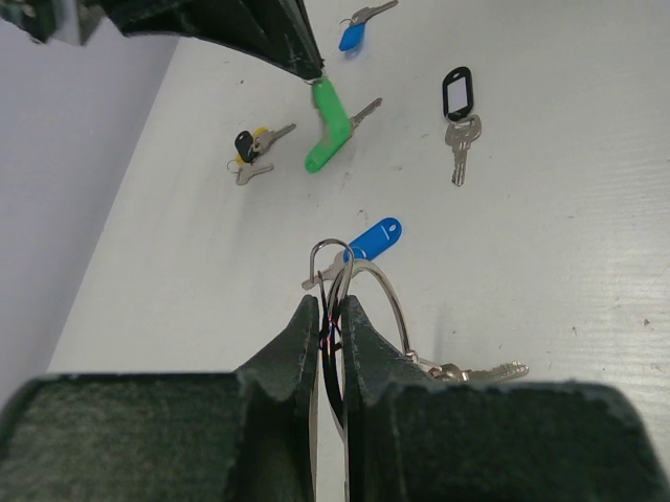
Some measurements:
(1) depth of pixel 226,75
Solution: Approximately 55.6 cm.
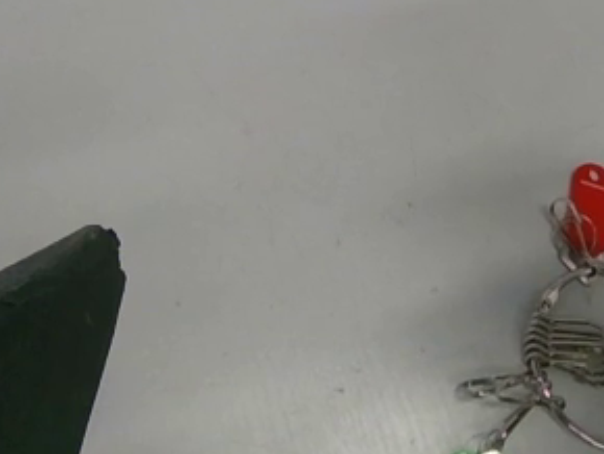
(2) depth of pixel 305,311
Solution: Approximately 35.0 cm.
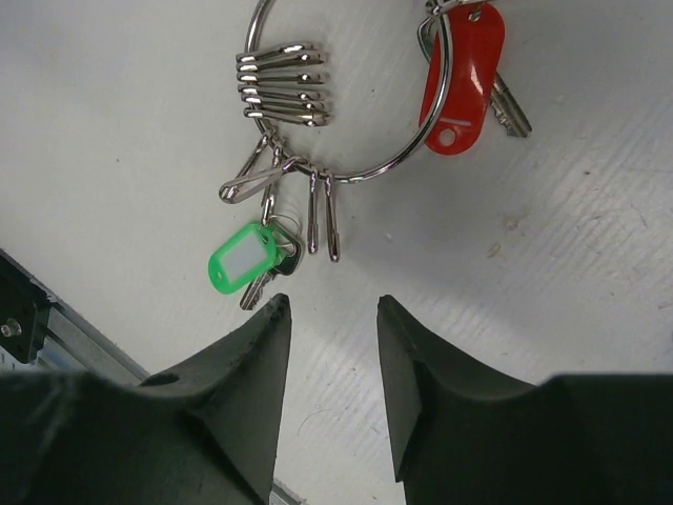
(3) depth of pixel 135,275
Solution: Approximately 23.5 cm.
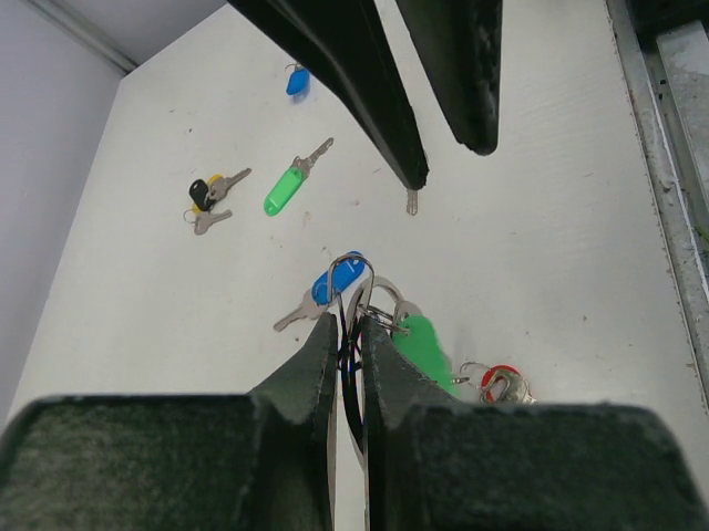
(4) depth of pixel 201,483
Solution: Approximately 3.1 cm.
